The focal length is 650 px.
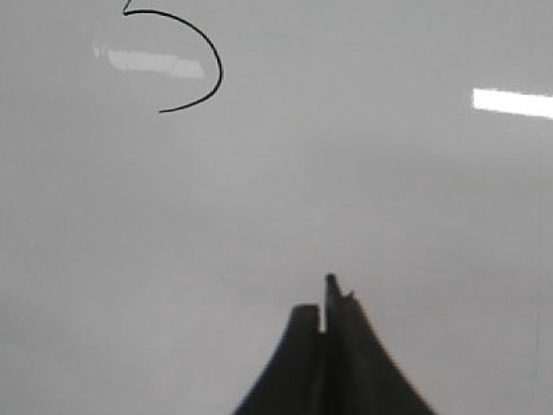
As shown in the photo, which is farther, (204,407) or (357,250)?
(204,407)

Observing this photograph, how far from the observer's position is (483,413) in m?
0.367

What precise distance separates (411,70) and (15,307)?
1.056 ft

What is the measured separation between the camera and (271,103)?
0.395 meters

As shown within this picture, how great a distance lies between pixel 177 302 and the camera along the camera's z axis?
1.416 ft

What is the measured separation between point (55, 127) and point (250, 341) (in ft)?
0.644

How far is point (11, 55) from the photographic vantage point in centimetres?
45.7

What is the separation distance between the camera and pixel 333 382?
90 mm

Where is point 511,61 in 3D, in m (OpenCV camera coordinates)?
(0.128, -0.079, 0.344)

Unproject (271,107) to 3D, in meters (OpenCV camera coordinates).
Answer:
(-0.003, -0.061, 0.395)

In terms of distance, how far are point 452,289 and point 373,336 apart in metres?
0.283

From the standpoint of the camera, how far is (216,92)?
40.7cm

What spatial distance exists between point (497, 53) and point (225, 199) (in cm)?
18.4

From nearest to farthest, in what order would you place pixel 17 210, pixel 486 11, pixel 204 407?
pixel 486 11 < pixel 204 407 < pixel 17 210

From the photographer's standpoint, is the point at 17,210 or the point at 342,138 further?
the point at 17,210

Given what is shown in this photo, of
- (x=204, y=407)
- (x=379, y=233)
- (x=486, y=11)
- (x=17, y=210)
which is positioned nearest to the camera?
(x=486, y=11)

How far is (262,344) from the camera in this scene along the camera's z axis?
413 mm

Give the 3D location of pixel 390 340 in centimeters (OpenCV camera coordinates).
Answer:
(6.7, 7.8, 38.2)

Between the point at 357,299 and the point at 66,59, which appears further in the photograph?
the point at 66,59

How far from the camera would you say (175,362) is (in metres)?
0.437

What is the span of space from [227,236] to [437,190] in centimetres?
13.5

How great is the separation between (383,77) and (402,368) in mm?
170

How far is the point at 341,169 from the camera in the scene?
0.383 metres
